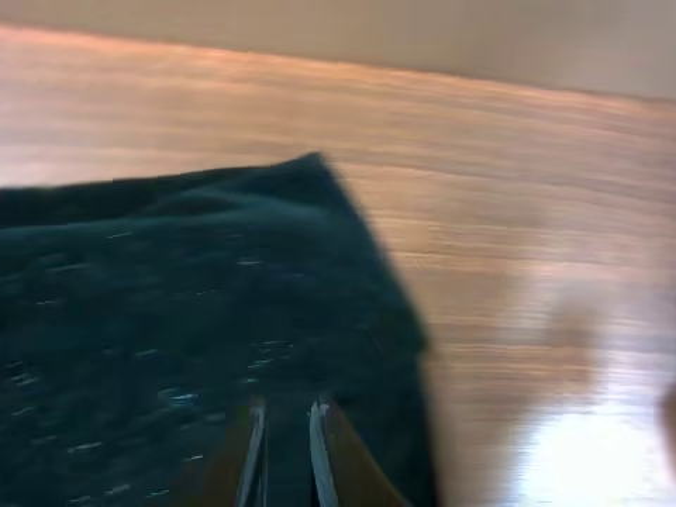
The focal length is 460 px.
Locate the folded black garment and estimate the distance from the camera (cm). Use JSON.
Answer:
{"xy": [123, 338], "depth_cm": 26.9}

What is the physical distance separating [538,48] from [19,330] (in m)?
0.426

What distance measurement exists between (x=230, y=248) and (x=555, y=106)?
12.25 inches

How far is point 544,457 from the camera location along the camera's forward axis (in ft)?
1.024

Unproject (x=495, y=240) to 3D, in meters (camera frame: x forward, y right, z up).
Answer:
(0.358, 0.117, 0.010)

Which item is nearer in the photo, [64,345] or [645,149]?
[64,345]

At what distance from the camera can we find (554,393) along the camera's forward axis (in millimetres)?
329

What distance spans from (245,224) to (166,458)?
0.152m

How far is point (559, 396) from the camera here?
0.329 m

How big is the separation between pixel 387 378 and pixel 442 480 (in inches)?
2.76

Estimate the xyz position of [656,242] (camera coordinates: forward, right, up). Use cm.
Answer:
(39.2, 25.6, 0.8)

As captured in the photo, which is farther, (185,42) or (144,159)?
(185,42)

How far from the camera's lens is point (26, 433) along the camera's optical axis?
240mm

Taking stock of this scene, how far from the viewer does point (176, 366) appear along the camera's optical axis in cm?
27.2

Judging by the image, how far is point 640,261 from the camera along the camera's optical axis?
383 millimetres

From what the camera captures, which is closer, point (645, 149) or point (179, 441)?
point (179, 441)

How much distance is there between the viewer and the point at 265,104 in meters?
0.348

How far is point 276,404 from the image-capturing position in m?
0.280
